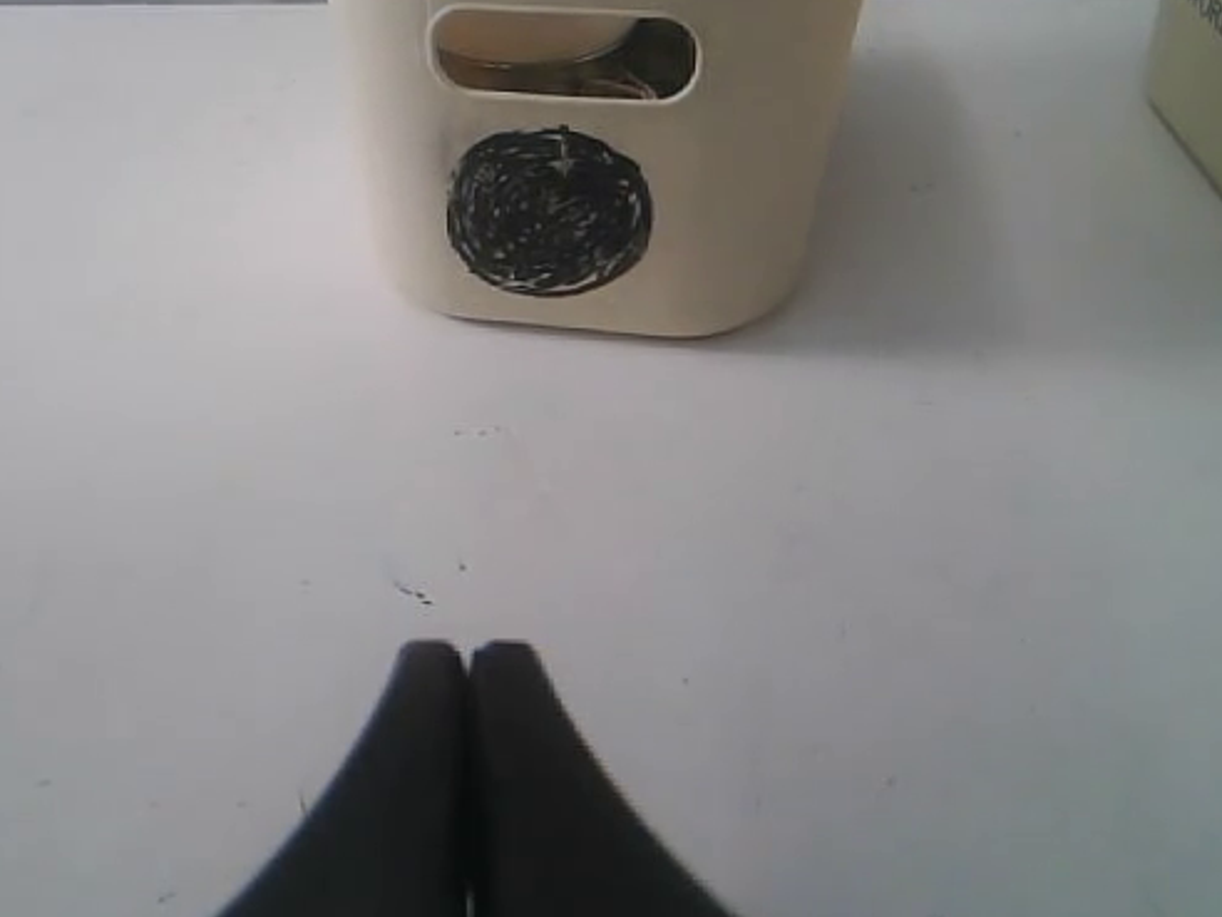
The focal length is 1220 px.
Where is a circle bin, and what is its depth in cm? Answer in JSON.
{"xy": [639, 217], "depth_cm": 38.5}
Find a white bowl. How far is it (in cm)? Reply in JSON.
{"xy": [522, 38], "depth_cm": 37.9}
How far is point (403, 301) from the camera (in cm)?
45.0
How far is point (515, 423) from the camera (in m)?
0.391
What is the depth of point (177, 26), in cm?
67.4
